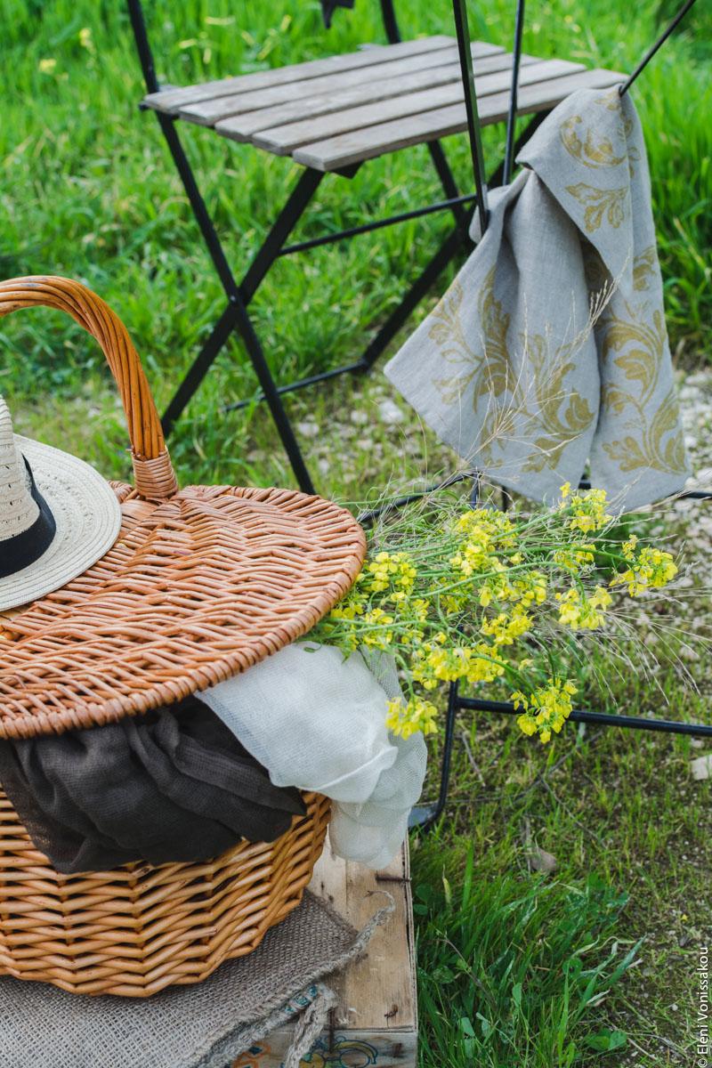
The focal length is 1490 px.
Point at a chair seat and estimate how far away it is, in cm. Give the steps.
Position in the image: (374, 101)
Opposite edges: (148, 105), (621, 75)
Span in pixels = √((621 - 148)² + (105 - 75)²) = 474 px
True span ≈ 46.9 cm
Depth = focal length × true span / span in pixels = 1490 × 46.9 / 474 = 147.4 cm
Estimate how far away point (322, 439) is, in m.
1.827
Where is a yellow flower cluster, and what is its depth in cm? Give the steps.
Position in the image: (488, 602)
Opposite edges: (315, 636), (667, 554)
Span in pixels = √((667 - 315)² + (636 - 554)²) = 361 px
True span ≈ 25.9 cm
Depth = focal length × true span / span in pixels = 1490 × 25.9 / 361 = 106.9 cm
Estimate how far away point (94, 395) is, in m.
1.908
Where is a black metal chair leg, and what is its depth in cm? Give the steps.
Position in the image: (237, 308)
Opposite edges: (157, 112), (304, 490)
Span in pixels = √((304 - 157)² + (490 - 112)²) = 406 px
True span ≈ 41.3 cm
Depth = focal length × true span / span in pixels = 1490 × 41.3 / 406 = 151.6 cm
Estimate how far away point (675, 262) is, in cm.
194.1
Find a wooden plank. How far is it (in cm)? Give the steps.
Position in the image: (443, 121)
Opposite edges: (295, 159), (622, 76)
Span in pixels = √((622 - 295)² + (159 - 76)²) = 337 px
True span ≈ 31.4 cm
Depth = focal length × true span / span in pixels = 1490 × 31.4 / 337 = 138.8 cm
